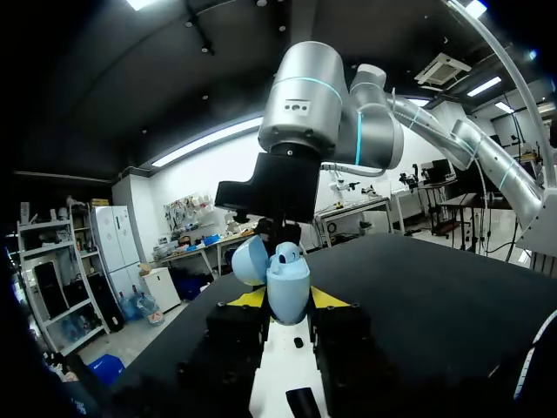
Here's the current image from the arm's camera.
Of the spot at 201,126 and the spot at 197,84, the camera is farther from the spot at 201,126.
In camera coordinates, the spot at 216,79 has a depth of two hundred fourteen centimetres.
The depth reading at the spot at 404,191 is two hundred fifty-one centimetres.
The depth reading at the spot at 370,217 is two hundred ninety-seven centimetres.
